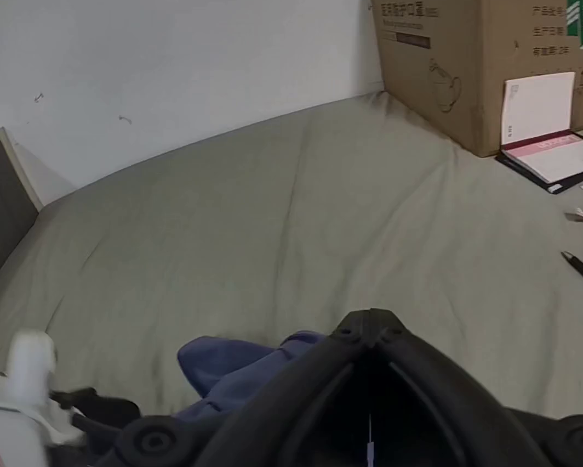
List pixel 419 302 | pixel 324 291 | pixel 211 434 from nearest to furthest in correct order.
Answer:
pixel 211 434 → pixel 419 302 → pixel 324 291

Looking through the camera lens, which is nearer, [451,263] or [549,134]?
[451,263]

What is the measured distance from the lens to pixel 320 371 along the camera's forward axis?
0.260ft

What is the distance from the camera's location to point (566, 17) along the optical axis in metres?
0.328

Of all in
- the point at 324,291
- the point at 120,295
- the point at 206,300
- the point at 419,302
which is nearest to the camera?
the point at 419,302

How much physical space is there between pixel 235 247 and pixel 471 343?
1.250 feet

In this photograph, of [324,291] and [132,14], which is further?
[132,14]

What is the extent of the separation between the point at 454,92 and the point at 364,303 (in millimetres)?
491

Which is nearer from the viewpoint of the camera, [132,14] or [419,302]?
[419,302]

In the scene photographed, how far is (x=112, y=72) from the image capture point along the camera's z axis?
0.878m

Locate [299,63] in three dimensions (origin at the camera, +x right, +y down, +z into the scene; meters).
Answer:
(0.007, -0.561, 0.938)

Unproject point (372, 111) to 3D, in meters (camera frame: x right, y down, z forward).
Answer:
(0.232, -0.359, 0.843)

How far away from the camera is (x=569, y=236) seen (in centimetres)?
31.5

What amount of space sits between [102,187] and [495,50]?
119.7 cm

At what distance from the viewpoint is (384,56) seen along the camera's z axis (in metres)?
0.880

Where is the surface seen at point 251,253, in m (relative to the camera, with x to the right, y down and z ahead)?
(-0.064, 0.032, 0.501)

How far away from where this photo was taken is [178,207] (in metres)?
0.693

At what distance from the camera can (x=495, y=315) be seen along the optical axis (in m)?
0.290

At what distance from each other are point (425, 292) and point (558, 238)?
0.215 meters

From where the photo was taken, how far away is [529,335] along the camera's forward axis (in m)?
0.256

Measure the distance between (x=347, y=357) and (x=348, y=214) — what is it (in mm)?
432

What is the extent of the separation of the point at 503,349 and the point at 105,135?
1266mm

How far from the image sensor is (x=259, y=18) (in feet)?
2.737
